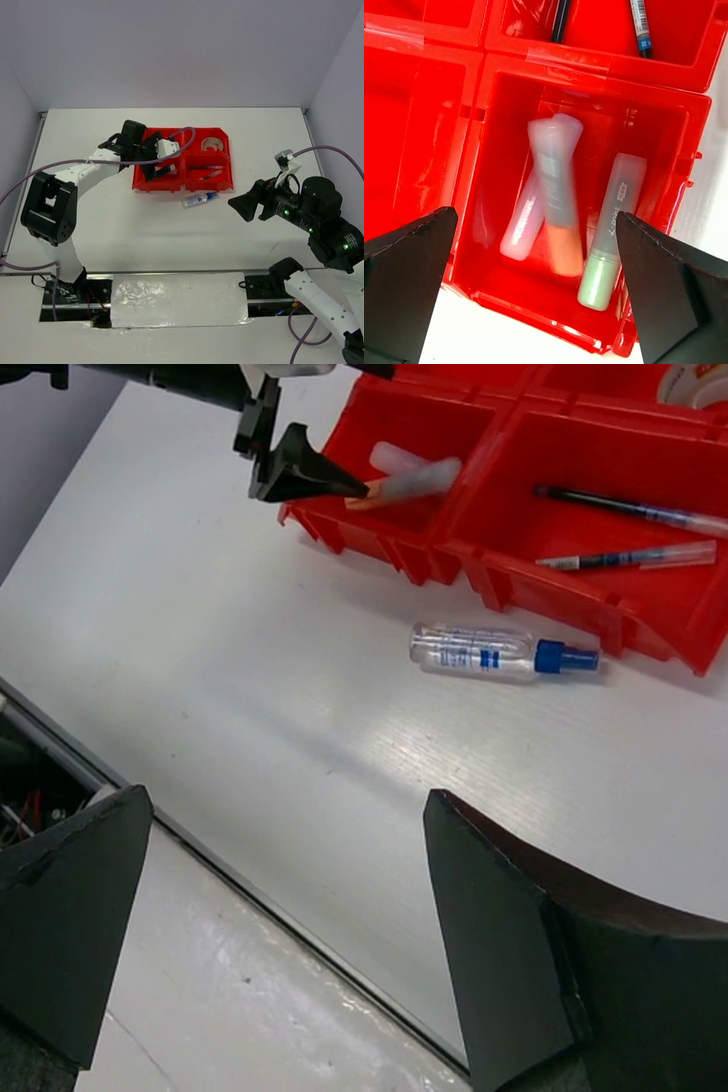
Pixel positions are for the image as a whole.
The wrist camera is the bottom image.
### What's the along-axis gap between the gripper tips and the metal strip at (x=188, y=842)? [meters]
Around 0.171 m to go.

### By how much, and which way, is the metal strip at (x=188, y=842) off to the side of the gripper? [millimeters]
It comes to 98 mm left.

